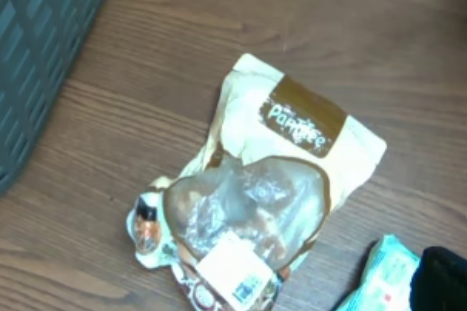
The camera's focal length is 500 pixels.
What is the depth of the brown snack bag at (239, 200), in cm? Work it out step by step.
True size ≈ 12.2 cm
Edges: (188, 163), (308, 249)
Apparent size = √((308 − 188)² + (249 − 163)²) = 148 px
Distance from the camera = focal length × true size ÷ apparent size = 500 × 12.2 ÷ 148 = 41.2 cm
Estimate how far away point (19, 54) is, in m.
0.329
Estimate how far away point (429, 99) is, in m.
0.477
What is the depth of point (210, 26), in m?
0.521
